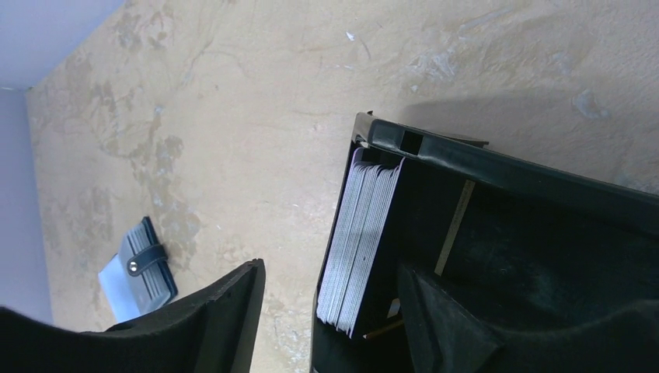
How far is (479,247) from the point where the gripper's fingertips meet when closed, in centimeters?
7.8

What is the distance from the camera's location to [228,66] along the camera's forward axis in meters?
0.289

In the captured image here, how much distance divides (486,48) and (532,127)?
4.6 cm

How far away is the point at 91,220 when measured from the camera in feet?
1.731

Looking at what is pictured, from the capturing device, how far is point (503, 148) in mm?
167

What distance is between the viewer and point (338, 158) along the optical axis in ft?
0.749

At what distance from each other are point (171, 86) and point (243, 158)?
0.445 ft

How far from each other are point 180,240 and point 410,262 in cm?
30.5

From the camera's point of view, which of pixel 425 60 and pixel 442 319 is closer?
pixel 442 319

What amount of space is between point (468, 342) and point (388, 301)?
86 mm

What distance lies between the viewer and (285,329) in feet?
0.904

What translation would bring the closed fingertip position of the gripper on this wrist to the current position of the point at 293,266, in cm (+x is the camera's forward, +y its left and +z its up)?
(11.6, 3.1, -3.3)

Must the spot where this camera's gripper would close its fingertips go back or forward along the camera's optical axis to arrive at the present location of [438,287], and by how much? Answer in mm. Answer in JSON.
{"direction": "back", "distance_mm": 48}

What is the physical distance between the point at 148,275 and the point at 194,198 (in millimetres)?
122

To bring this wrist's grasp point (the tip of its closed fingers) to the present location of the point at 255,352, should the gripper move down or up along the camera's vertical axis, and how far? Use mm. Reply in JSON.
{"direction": "down", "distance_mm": 119}

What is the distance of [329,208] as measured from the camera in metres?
0.237

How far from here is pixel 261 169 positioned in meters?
0.276

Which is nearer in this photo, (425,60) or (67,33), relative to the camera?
(425,60)

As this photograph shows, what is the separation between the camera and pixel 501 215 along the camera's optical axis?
0.534 ft

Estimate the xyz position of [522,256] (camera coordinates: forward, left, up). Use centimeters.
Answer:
(16.0, -8.9, -3.1)

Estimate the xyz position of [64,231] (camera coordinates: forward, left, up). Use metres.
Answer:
(0.616, 0.501, -0.075)

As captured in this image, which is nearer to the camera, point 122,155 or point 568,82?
point 568,82

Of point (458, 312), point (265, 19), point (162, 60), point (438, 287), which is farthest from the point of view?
point (162, 60)

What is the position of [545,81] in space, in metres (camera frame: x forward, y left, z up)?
(0.154, -0.097, 0.051)

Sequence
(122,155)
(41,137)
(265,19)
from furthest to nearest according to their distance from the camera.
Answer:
(41,137)
(122,155)
(265,19)

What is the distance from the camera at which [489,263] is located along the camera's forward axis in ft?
0.554
